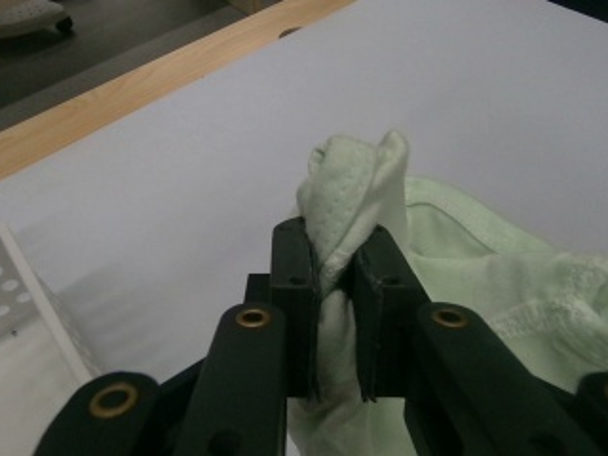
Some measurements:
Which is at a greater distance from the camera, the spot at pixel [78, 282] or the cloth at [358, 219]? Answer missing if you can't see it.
My answer is the spot at pixel [78, 282].
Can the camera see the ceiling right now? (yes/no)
No.
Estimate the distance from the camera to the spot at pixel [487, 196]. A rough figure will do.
The spot at pixel [487, 196] sits about 334mm away.
